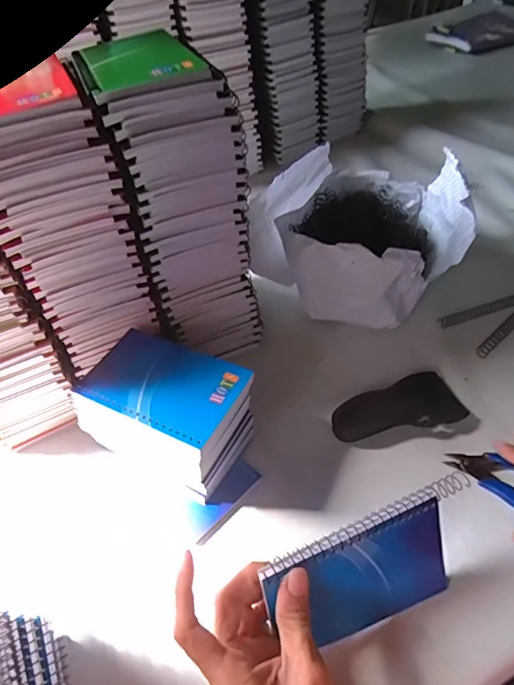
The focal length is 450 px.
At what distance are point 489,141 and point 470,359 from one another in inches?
18.95

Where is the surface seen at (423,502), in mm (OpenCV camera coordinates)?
(111, 108, 305)

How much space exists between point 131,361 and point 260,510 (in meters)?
0.170

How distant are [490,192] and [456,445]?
44.3 centimetres

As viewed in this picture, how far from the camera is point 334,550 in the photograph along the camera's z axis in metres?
0.285

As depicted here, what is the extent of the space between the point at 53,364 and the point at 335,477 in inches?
10.62

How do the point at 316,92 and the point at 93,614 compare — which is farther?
the point at 316,92

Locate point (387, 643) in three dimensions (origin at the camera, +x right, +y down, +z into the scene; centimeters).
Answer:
(9.1, 21.0, 31.7)

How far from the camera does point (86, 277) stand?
37.4cm

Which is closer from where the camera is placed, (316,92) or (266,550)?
(266,550)

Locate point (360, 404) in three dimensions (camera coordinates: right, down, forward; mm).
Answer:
(98, 58, 427)

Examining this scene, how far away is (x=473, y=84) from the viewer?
1.046 m

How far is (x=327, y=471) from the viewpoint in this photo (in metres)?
0.406

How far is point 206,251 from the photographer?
1.337ft

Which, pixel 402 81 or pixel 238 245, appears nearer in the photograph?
pixel 238 245

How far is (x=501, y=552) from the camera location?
1.134 ft

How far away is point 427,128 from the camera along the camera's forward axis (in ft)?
2.547

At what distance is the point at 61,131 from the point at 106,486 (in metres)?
0.293

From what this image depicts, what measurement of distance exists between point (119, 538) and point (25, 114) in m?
0.327

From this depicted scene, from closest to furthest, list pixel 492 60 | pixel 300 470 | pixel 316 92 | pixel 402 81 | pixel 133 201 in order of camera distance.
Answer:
pixel 133 201 < pixel 300 470 < pixel 316 92 < pixel 402 81 < pixel 492 60

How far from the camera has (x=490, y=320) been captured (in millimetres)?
502

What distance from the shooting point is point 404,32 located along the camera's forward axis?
110.2cm

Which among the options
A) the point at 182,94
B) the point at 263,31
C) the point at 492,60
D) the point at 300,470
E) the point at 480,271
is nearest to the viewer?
the point at 182,94
